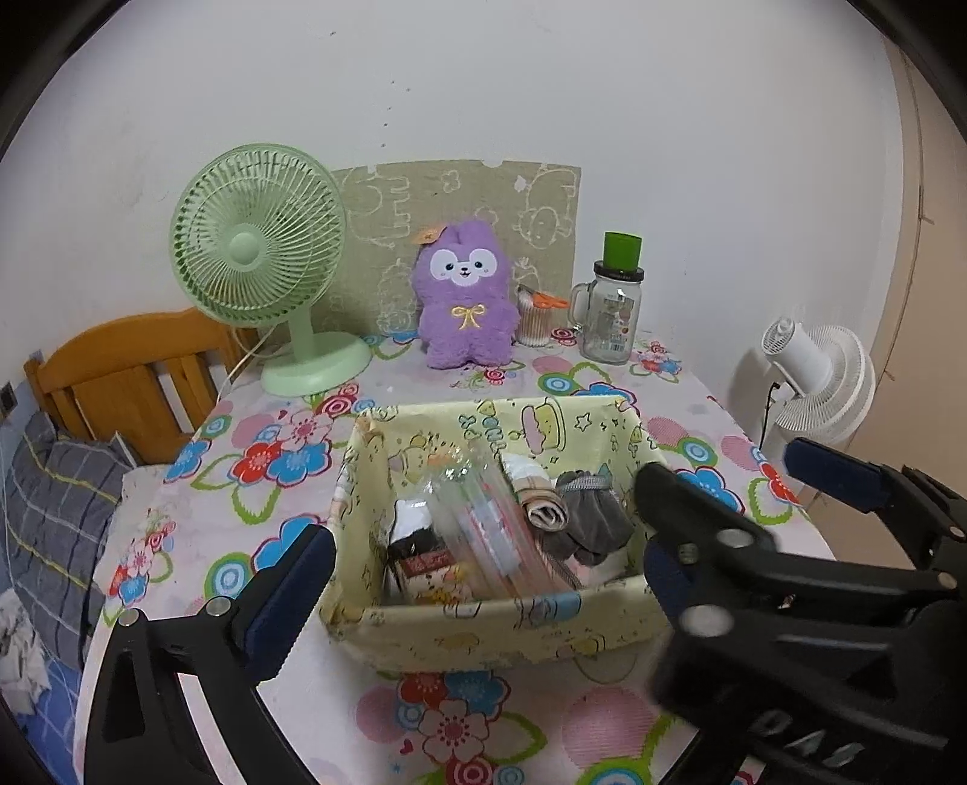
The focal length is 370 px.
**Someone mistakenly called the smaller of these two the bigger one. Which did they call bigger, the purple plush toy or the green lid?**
the green lid

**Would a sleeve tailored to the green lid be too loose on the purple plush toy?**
no

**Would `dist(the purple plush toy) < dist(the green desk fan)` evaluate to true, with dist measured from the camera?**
no

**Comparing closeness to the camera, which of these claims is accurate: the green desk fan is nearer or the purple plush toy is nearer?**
the green desk fan is nearer

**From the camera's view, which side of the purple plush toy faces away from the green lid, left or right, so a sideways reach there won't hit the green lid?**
left

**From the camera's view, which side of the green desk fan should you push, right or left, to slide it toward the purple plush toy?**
left

